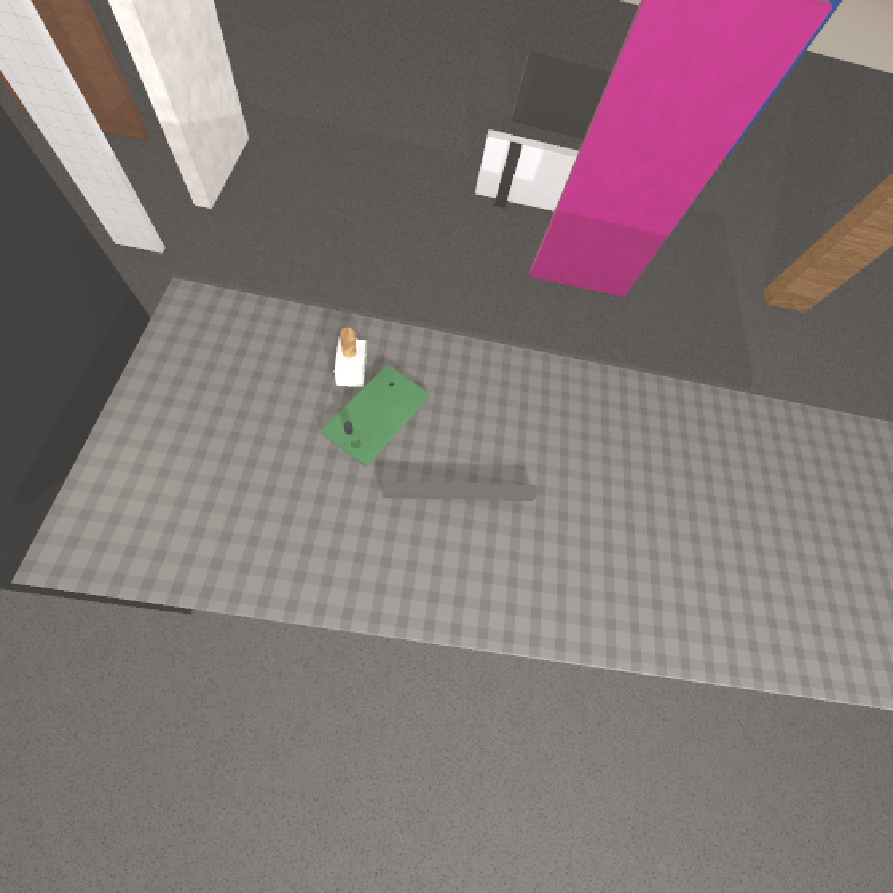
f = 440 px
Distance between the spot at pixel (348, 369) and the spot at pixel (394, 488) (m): 0.206 meters
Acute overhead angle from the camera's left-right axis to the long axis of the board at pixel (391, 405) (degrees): 54 degrees
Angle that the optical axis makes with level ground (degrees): 65 degrees
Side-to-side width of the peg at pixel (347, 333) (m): 0.022 meters
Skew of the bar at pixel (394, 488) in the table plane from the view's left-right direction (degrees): 1 degree
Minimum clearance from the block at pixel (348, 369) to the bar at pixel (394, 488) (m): 0.176 meters
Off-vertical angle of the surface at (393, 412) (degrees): 90 degrees
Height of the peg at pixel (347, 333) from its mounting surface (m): 0.047 meters
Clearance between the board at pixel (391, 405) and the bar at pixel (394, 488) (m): 0.039 meters
